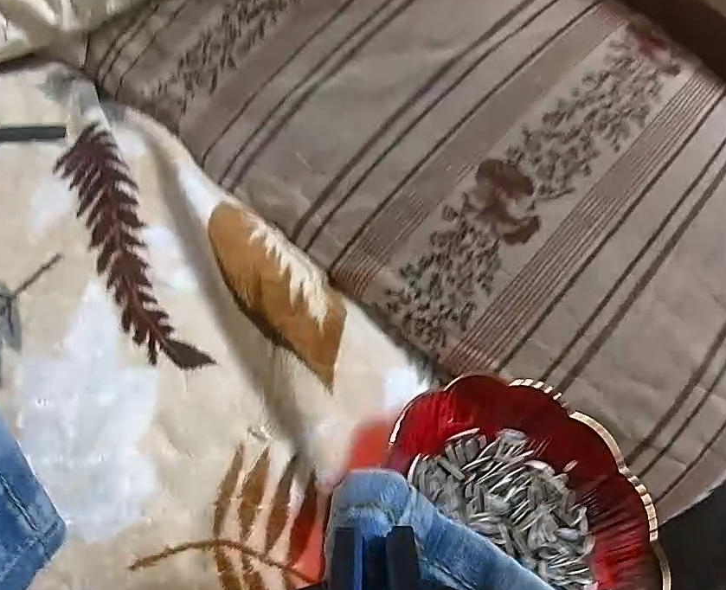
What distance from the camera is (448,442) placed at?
26.1 centimetres

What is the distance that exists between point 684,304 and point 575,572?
18.2 centimetres

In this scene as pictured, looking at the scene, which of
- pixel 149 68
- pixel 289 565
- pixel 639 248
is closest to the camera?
pixel 289 565

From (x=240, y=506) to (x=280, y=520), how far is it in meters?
0.02

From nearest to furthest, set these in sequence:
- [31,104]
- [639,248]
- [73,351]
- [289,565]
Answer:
[289,565], [73,351], [639,248], [31,104]

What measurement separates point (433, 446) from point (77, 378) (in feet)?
0.58

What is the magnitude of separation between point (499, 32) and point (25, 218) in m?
0.36

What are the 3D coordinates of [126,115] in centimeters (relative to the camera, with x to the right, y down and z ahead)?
(-18.9, -15.5, 38.7)

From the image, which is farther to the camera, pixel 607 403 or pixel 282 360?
pixel 607 403

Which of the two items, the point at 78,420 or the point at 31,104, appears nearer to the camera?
the point at 78,420

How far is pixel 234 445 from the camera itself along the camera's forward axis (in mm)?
233

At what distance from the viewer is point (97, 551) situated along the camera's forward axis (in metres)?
0.17

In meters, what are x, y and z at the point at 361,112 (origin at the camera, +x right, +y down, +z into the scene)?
(-0.001, -0.137, 0.380)

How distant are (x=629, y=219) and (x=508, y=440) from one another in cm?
17.5

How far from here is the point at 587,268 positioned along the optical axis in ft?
1.05

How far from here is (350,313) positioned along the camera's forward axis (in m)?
0.32

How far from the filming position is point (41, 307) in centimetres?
23.8

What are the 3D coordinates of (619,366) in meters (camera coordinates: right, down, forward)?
(0.158, 0.038, 0.299)

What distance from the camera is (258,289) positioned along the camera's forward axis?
28.2 cm

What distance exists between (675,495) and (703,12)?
14.76 inches

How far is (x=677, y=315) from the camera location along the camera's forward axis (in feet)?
0.97

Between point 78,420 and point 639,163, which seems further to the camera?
point 639,163

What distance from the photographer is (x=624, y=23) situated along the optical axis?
377mm
